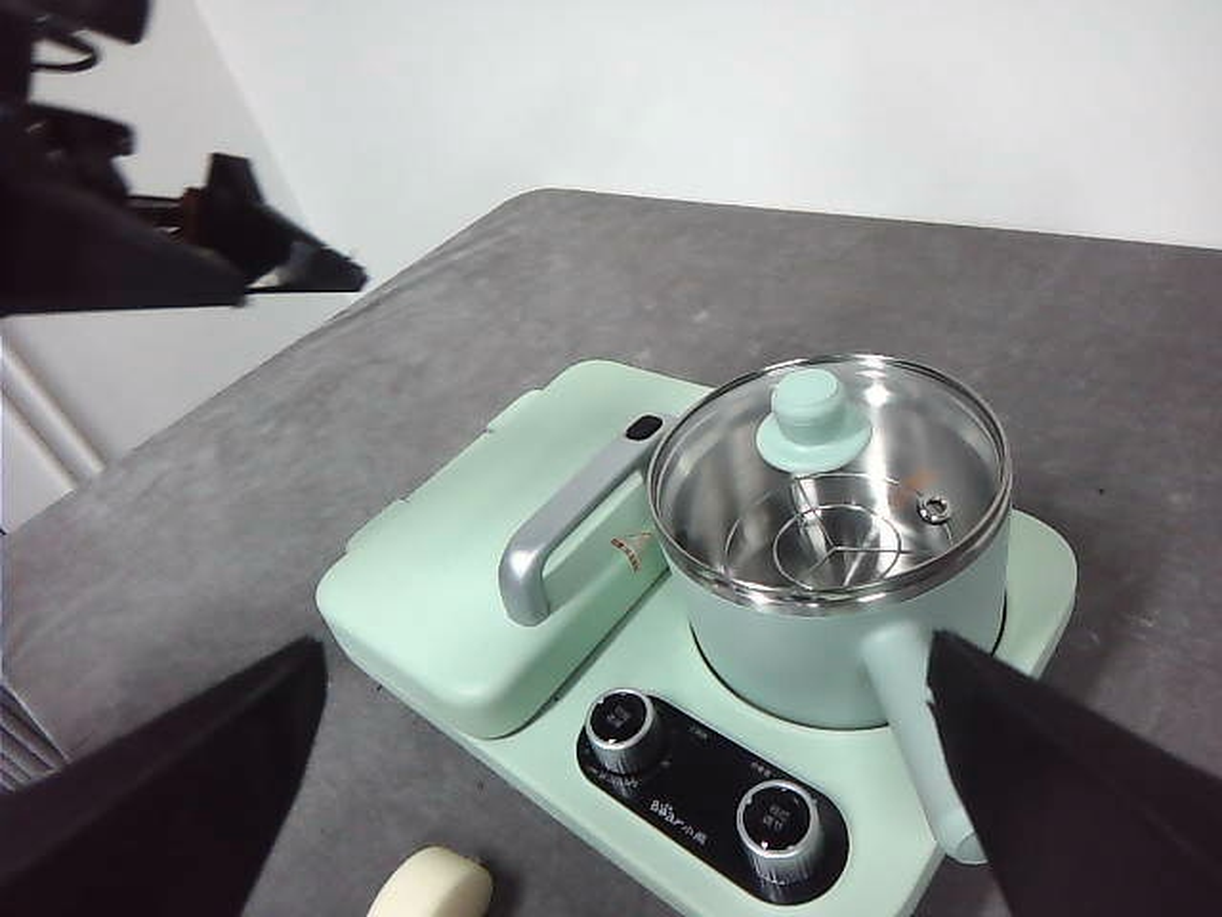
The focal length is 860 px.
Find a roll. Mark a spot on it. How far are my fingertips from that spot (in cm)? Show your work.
Where the fingertips would meet: pixel (633, 662), depth ≈ 12.3 cm
Roll: pixel (434, 885), depth ≈ 39.3 cm
Forward = object depth − fingertip depth = 39.3 − 12.3 = 27.0 cm
Right of the fingertips ≈ -8.8 cm
Down from the fingertips ≈ 16.6 cm
Distance = √(forward² + right² + down²) = √(27.0² + (-8.8)² + 16.6²) = 32.9 cm
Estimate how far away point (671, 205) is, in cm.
99.0
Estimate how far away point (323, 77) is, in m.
1.28
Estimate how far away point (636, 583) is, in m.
0.46
